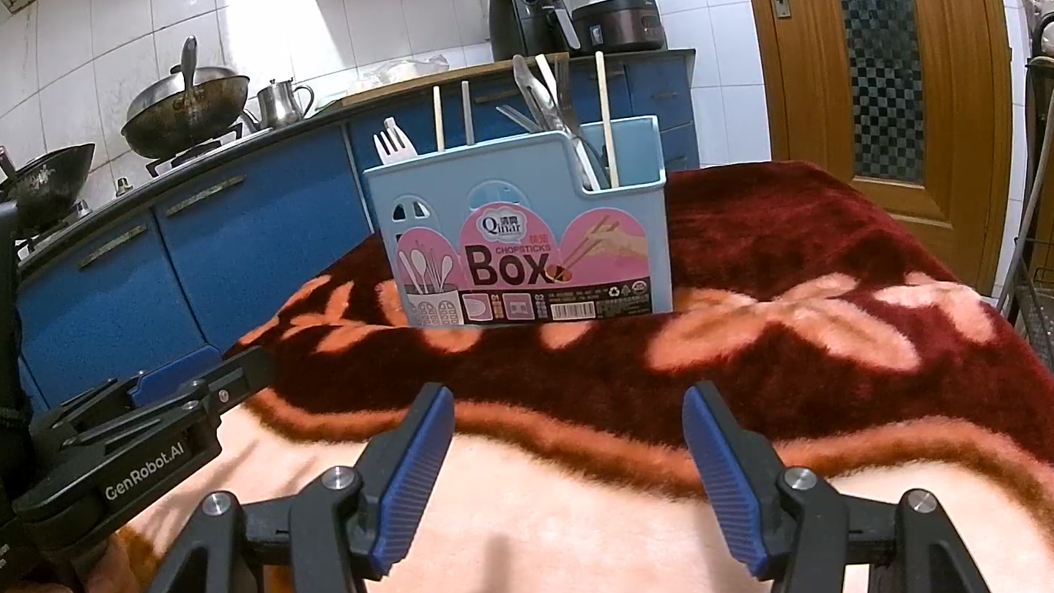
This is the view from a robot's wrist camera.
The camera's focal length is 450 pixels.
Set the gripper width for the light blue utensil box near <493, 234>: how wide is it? 0.112 m.
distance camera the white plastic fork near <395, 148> 0.305 m.
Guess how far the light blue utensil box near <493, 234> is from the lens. 0.258 m.
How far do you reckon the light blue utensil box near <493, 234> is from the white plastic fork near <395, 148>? 0.118 m.
